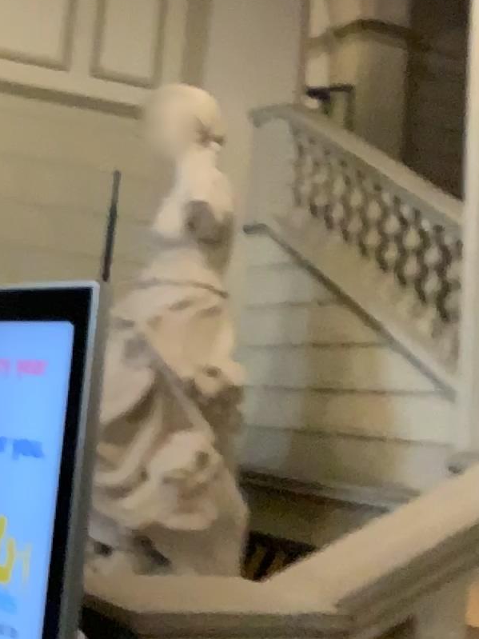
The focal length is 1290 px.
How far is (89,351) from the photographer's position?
7.18ft

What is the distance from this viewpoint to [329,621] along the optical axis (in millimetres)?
2546

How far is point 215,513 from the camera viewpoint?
2742 millimetres

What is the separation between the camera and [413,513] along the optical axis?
271 cm

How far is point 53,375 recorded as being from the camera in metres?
2.23

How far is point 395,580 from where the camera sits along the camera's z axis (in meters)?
2.65
